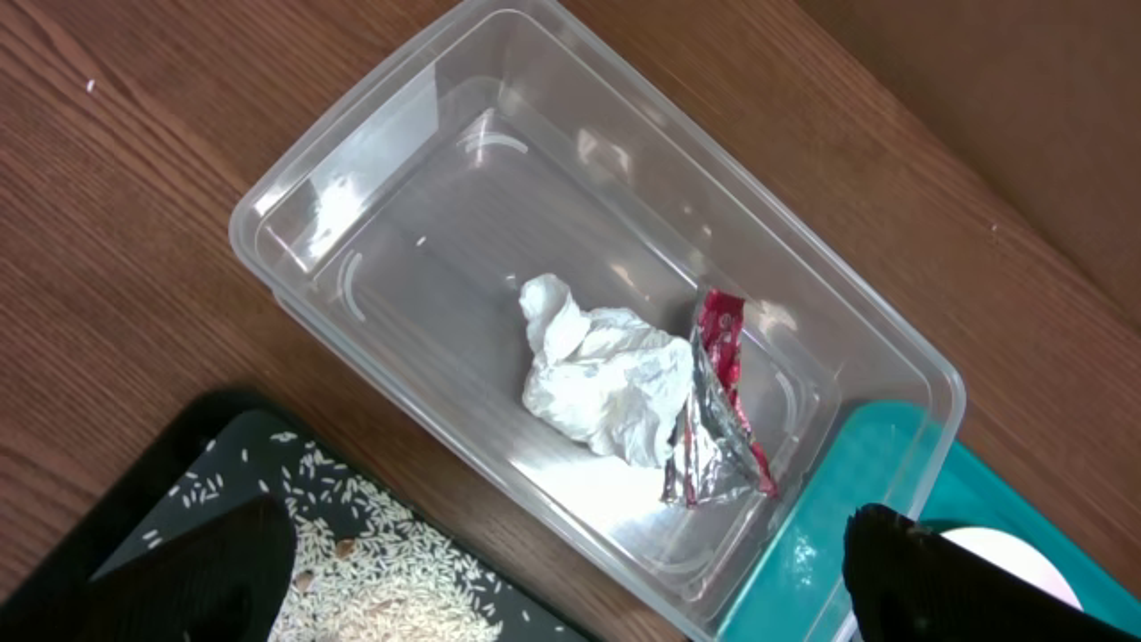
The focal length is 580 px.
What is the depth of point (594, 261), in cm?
36.5
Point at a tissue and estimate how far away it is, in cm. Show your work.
Pixel: (612, 366)
Opposite edges: (530, 343), (678, 412)
Span in the image = √((678 − 530)² + (412 − 343)²) = 163 px
Actual span ≈ 9.1 cm
Depth = focal length × actual span / span in the image = 580 × 9.1 / 163 = 32.4 cm
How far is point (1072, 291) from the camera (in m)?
0.463
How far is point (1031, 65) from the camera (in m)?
0.385
